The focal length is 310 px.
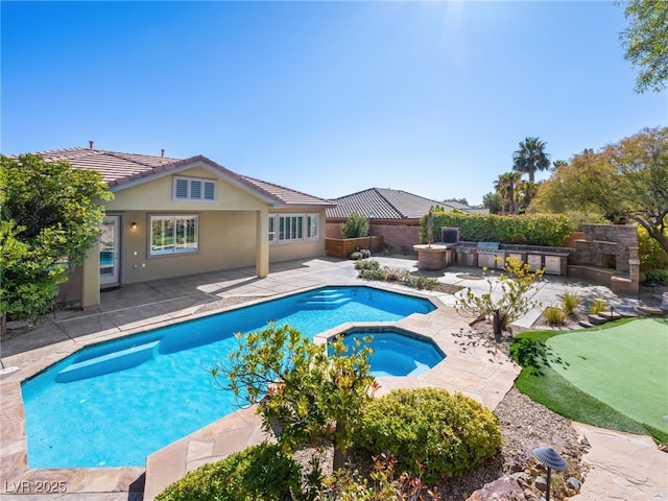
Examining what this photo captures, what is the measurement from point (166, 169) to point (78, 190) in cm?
306

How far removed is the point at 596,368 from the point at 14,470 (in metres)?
10.6

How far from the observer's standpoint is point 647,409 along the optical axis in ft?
17.7

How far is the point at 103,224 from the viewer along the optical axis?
1374 centimetres

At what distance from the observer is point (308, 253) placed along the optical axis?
2316cm

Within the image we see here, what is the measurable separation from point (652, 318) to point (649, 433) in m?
7.75

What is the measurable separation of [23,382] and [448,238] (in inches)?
871

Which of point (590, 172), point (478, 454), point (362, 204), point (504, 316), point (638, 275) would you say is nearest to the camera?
point (478, 454)

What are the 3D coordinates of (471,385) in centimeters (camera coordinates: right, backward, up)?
(282, -636, -278)

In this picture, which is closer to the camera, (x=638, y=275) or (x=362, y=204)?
(x=638, y=275)

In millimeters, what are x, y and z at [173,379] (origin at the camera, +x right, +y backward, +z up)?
(-3911, -7551, -3147)

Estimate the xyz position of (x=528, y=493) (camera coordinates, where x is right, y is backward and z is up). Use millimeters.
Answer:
(2313, -3676, -2884)

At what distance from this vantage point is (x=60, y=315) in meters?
10.3

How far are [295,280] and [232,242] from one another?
516 cm

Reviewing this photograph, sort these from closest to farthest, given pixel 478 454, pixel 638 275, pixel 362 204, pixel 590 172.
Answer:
pixel 478 454 < pixel 638 275 < pixel 590 172 < pixel 362 204

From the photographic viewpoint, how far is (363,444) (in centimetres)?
427

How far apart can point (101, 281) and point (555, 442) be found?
54.0 feet

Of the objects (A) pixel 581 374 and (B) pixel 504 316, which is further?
(B) pixel 504 316

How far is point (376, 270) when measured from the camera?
17219mm

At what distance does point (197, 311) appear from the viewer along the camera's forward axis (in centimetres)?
1114

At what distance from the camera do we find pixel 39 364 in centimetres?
717

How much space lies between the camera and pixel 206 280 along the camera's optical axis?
15680mm

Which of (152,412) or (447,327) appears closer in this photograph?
(152,412)
